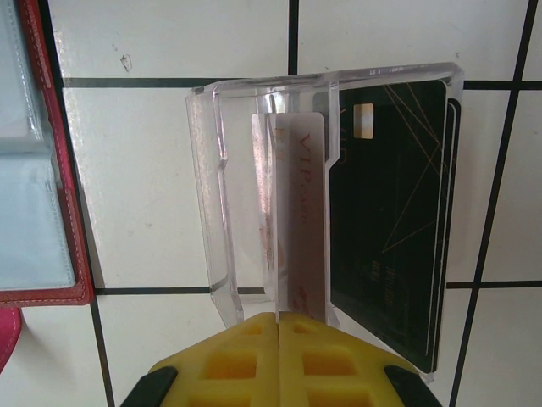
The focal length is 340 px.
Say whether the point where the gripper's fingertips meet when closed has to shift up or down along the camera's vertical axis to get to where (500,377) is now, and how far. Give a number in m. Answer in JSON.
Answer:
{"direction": "down", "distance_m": 0.066}

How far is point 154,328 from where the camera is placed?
0.18 m

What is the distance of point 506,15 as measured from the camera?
139 mm

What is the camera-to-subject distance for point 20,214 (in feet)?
0.48

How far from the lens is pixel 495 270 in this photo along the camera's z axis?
0.17 metres

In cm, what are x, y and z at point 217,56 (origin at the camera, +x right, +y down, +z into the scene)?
(-2.2, -6.3, 14.0)

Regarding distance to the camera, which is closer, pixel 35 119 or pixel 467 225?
pixel 35 119

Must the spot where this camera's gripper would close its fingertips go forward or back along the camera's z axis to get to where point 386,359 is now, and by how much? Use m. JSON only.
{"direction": "back", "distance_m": 0.029}

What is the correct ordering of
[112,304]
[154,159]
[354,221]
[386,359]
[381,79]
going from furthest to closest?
[112,304] → [154,159] → [354,221] → [381,79] → [386,359]

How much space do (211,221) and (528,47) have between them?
160mm

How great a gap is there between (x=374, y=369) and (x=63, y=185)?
148 mm

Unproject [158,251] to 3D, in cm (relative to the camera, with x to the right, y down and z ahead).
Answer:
(-5.5, 2.2, 16.4)

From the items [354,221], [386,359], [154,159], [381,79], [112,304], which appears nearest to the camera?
[386,359]

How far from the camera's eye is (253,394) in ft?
0.18

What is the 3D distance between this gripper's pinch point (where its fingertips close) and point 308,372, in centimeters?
2.3

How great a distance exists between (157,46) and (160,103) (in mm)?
23

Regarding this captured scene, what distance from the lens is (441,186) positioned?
9.1 cm

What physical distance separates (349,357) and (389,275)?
0.05m

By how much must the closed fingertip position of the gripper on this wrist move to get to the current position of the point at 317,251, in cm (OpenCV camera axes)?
(1.4, -2.0, 1.9)

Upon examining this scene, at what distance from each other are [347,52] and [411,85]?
0.06 metres

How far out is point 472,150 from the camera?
0.15 meters

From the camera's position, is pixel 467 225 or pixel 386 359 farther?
pixel 467 225

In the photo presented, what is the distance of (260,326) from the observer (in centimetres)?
8.0

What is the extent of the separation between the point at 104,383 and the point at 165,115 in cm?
15.2

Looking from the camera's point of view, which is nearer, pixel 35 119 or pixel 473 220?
pixel 35 119

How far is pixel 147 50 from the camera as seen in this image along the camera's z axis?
0.14 metres

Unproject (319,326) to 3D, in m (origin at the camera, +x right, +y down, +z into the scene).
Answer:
(0.012, 0.028, 0.079)
